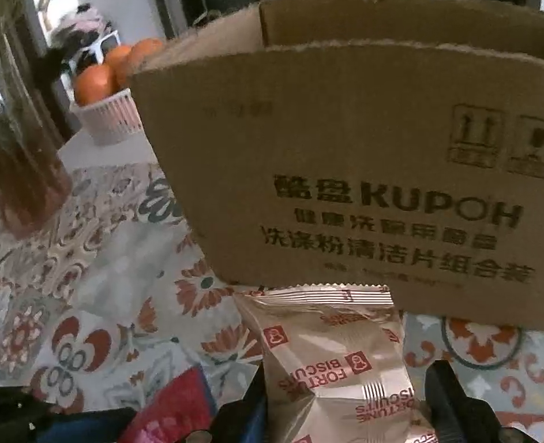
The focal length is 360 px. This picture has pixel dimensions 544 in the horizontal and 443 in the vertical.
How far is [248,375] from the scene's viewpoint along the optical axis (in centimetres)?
18.9

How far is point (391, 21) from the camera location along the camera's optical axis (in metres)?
0.20

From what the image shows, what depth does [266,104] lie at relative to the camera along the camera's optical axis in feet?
0.42

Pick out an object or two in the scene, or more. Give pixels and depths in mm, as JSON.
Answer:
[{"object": "red packet", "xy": [169, 417], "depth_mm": 140}]

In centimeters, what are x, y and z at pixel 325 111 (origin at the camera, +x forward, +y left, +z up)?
(12.0, -1.7, 3.9)

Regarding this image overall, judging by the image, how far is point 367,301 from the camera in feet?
0.38

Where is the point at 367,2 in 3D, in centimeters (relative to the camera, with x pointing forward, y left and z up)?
(20.3, -5.4, 15.2)

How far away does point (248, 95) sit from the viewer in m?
0.13

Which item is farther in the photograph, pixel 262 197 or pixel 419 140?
pixel 262 197

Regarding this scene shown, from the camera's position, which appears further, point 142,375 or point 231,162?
point 142,375

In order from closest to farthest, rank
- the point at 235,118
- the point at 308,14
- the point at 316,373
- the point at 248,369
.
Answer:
the point at 316,373, the point at 235,118, the point at 248,369, the point at 308,14

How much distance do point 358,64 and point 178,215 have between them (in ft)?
0.81

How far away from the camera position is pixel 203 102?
0.452 ft

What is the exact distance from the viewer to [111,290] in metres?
0.27

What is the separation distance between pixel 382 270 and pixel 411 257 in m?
0.02

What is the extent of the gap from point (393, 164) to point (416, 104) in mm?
27

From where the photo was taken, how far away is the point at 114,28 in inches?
60.93

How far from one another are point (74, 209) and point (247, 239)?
0.31 meters
